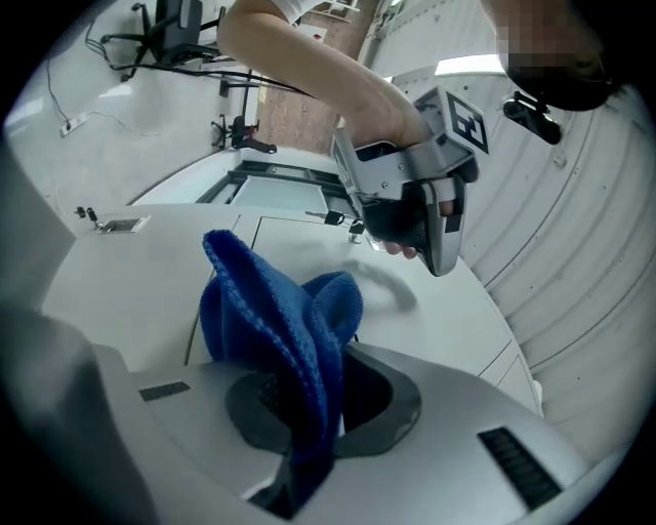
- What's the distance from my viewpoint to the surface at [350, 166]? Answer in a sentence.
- The surface at [350, 166] sits about 10.8cm away.
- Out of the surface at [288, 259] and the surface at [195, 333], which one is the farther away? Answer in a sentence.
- The surface at [288, 259] is further away.
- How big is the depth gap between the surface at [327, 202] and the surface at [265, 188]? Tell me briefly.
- Roughly 36.1cm farther from the camera.
